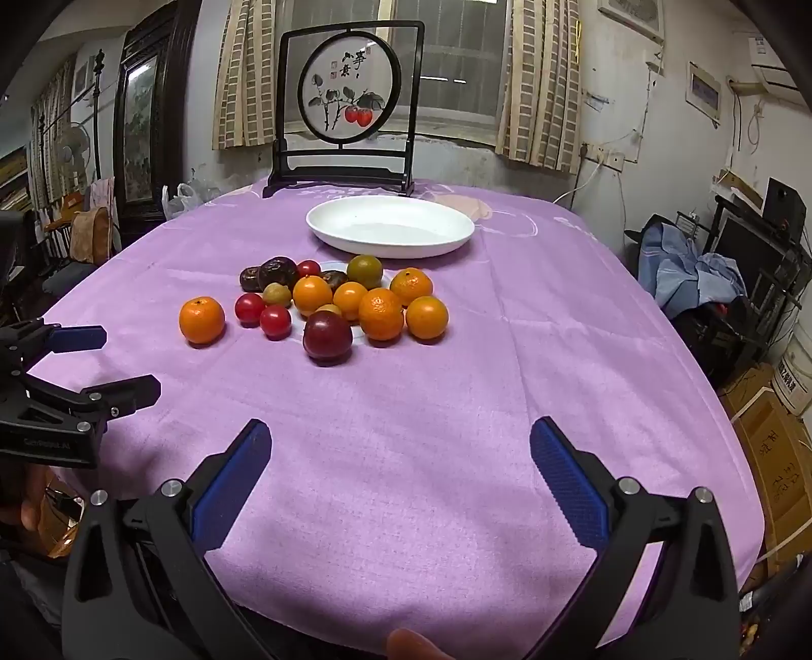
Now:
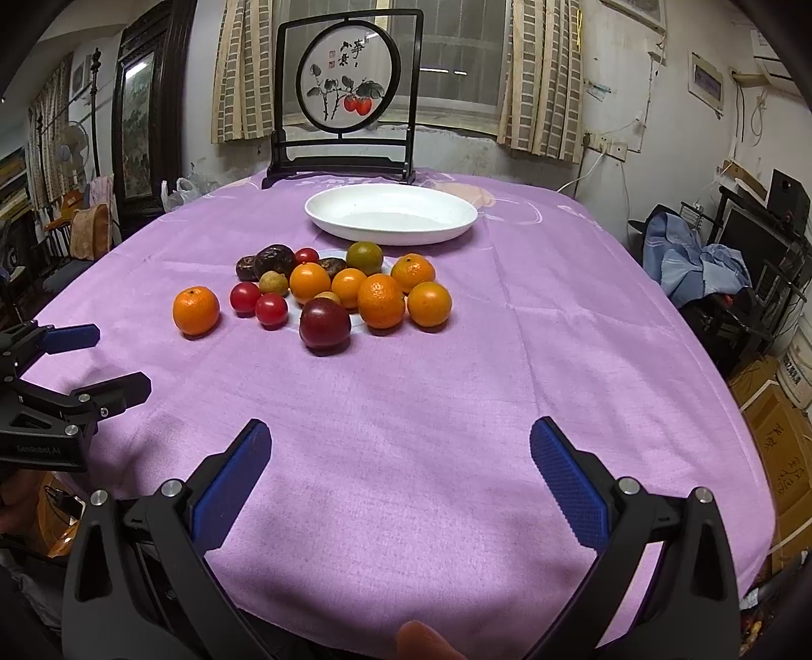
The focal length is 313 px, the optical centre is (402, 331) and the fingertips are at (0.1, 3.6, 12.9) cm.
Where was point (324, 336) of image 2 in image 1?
[327, 347]
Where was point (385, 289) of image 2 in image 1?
[385, 302]
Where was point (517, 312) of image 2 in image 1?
[512, 325]
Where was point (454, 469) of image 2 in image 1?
[451, 475]
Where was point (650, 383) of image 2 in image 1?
[640, 394]
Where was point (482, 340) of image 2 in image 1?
[478, 353]
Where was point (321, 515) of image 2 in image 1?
[326, 516]
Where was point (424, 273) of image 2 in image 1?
[422, 287]
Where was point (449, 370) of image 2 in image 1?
[447, 381]
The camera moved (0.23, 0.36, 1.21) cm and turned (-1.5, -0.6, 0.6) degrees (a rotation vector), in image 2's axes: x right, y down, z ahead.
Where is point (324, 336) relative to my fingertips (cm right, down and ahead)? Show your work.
Same point in image 1: (327, 347)
Lens distortion: small
Without the rotation = (327, 347) rotated by (1.5, 0.6, -0.6) degrees = (331, 340)
Parallax in x = 331 - 324 = 7 px, too small to triangulate
Estimated depth ≈ 21.4 cm
Right of the camera ≈ -5.5 cm
Down from the camera ≈ 0.3 cm
From the fingertips = (right, down, depth) - fingertips = (-5.5, 0.3, 21.4) - (0.1, 3.6, 12.9) = (-5.6, -3.3, 8.5) cm
Between the fingers? no
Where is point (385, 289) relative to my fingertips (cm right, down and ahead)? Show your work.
Same point in image 1: (385, 302)
Lens distortion: small
Without the rotation = (385, 302) rotated by (1.5, 0.6, -0.6) degrees = (388, 294)
Parallax in y = 294 - 289 = 5 px, too small to triangulate
Estimated depth ≈ 23.9 cm
Right of the camera = (x - centre x) × depth / focal length = (385 - 402) × 23.9 / 313 = -1.3 cm
Down from the camera = (y - centre y) × depth / focal length = (289 - 331) × 23.9 / 313 = -3.2 cm
From the fingertips = (right, down, depth) - fingertips = (-1.3, -3.2, 23.9) - (0.1, 3.6, 12.9) = (-1.4, -6.8, 11.0) cm
Between the fingers? no
